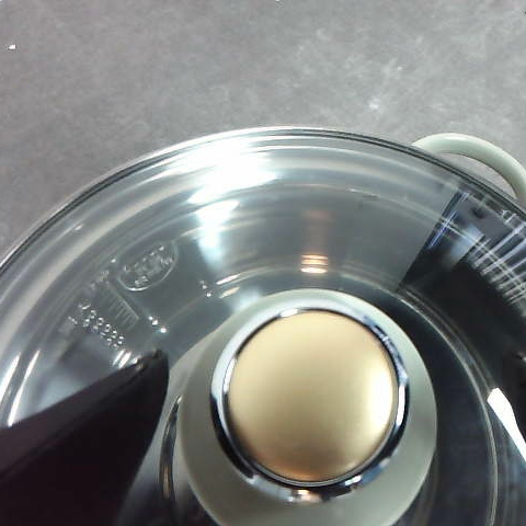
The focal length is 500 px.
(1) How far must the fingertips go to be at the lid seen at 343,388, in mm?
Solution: 18
